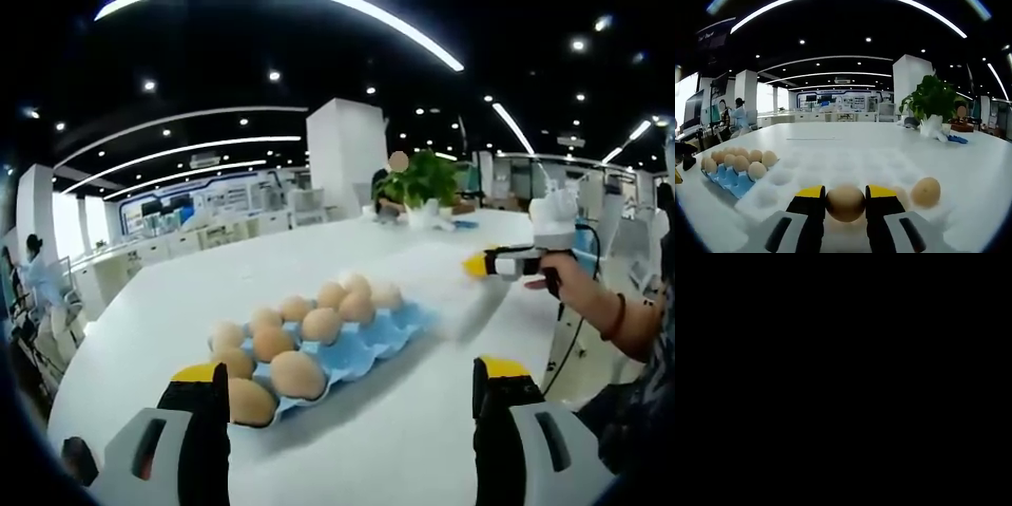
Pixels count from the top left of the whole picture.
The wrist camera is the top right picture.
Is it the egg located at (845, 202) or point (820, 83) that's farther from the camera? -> point (820, 83)
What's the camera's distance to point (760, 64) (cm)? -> roughly 314.3 centimetres
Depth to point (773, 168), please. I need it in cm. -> roughly 19.2 centimetres
